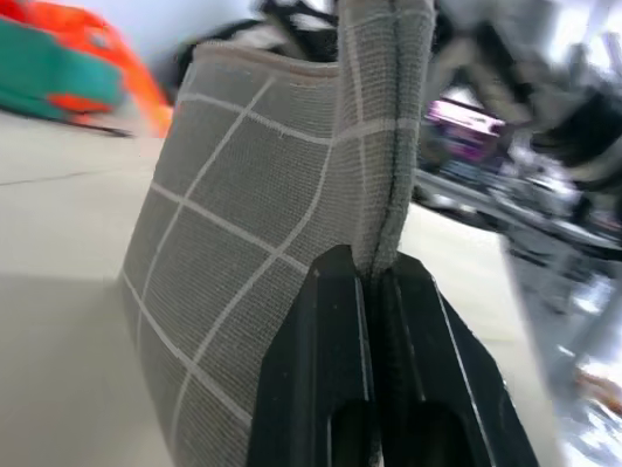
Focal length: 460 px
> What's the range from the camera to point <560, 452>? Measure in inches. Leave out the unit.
10.1
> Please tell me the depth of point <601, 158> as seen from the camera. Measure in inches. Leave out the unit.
11.1
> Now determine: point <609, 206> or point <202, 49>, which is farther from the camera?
point <609, 206>
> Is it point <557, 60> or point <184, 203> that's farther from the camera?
point <557, 60>
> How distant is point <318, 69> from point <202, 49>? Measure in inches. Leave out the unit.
3.3
